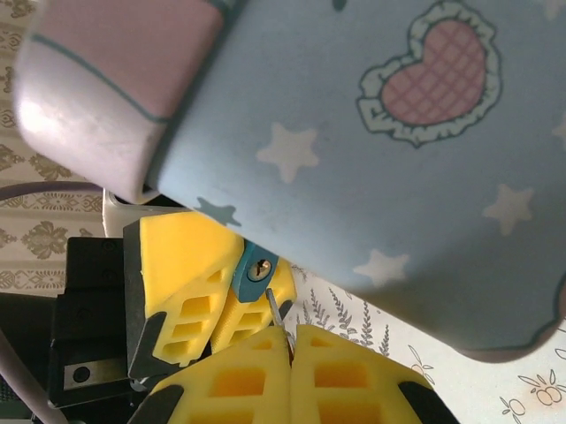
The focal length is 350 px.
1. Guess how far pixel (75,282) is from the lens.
I'd say 5.8 in.
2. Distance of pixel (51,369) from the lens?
It's about 5.4 in away.
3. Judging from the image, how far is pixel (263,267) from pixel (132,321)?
About 2.1 in apart.
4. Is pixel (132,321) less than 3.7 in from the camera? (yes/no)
No
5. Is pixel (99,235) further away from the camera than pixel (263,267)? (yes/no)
Yes
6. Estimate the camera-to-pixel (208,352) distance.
The camera is 5.4 in from pixel (208,352).
